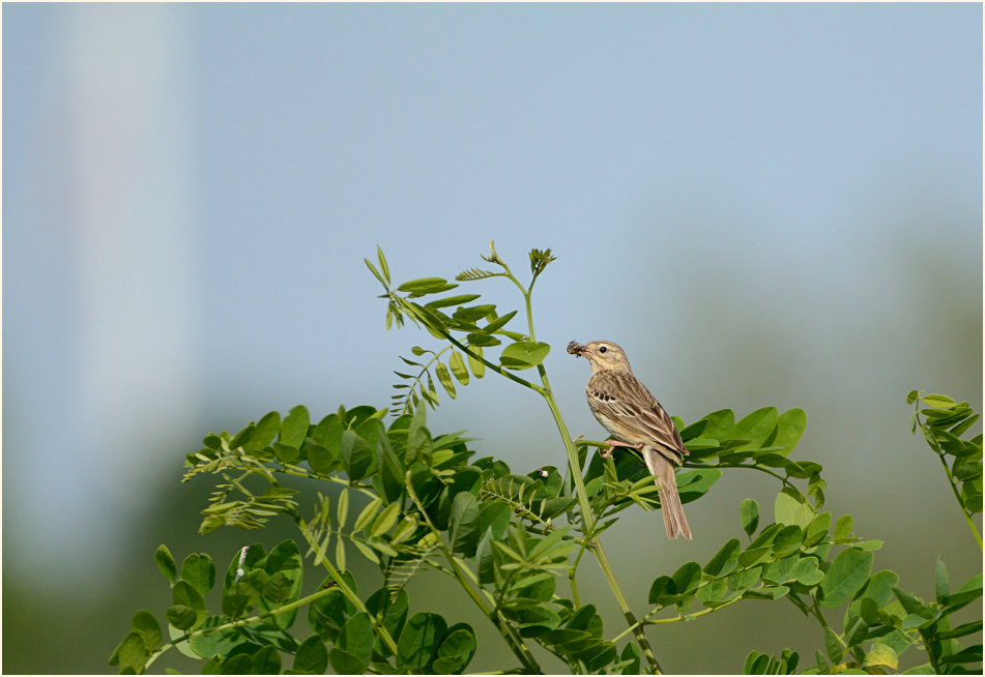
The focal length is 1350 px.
> Compute the norm of the vector from the small brown bird at (636, 423) to point (310, 433). Roughly is fine.
approximately 15 in
> Compute the norm of the vector from point (729, 568) to point (761, 448). Roughly is fine.
approximately 2 in
> What is the depth value of point (761, 448)? Roughly is fine.
approximately 24 in
> Tell me the distance between the camera and the small brown bird at (636, 423). Roughly is fine.
approximately 35 in
> How far off is point (729, 568) from whoever took this picture? Roughly is fine.
approximately 23 in
> Please report the distance between the lens and point (775, 444). Roughly is fine.
approximately 24 in
> Looking at this photo, what's the depth of point (310, 433)? Roughly is fine.
approximately 22 in
